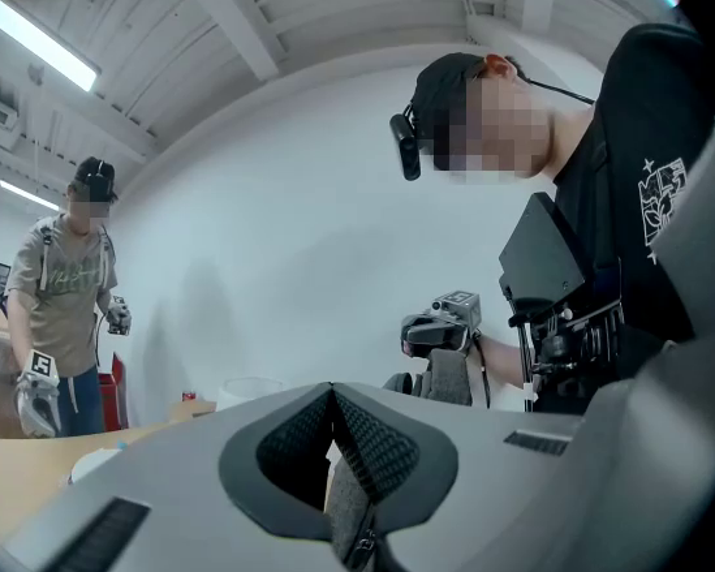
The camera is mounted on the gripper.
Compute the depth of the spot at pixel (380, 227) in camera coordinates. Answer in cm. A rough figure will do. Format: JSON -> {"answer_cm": 61}
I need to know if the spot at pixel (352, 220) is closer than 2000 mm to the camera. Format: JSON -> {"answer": true}
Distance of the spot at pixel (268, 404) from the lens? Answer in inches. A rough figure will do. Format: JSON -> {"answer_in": 3}
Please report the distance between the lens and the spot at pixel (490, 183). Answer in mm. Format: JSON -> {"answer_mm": 571}
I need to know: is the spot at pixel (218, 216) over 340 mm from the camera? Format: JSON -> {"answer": true}
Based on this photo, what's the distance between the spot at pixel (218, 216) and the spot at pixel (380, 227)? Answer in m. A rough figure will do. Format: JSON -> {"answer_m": 0.73}
